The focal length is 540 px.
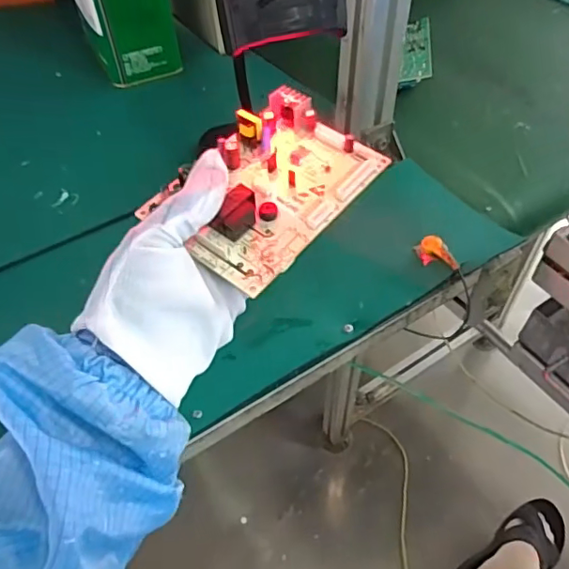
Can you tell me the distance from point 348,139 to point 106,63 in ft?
1.283

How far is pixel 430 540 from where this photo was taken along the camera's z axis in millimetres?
1005

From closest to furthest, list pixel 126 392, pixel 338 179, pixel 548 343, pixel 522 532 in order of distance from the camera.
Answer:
pixel 126 392, pixel 338 179, pixel 548 343, pixel 522 532

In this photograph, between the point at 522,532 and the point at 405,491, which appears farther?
the point at 405,491

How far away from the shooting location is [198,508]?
1024 mm

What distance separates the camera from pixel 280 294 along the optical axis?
0.425 m

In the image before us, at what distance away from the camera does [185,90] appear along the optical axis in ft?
2.072

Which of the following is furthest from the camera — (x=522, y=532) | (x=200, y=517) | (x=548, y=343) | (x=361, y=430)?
(x=361, y=430)

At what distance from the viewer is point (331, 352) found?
1.276 ft

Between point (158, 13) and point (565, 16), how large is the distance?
50.7 centimetres

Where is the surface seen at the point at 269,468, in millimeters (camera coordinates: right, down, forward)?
(-31, 364, 1067)

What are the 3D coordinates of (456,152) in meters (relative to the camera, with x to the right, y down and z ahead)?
(0.171, -0.131, 0.533)

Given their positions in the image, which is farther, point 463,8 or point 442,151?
point 463,8

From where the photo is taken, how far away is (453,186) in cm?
50.4

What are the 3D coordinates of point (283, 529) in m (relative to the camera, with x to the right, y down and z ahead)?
(-0.003, 0.467, 1.028)

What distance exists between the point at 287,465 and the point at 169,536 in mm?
256

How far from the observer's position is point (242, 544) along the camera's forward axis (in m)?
1.011

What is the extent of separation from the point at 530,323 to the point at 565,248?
10.1 centimetres

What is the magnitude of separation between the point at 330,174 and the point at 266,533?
2.845ft

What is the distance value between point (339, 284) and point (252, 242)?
0.419ft

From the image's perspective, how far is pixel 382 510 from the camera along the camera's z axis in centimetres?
103.3

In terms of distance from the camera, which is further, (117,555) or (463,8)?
(463,8)

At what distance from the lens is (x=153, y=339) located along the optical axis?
0.279 meters
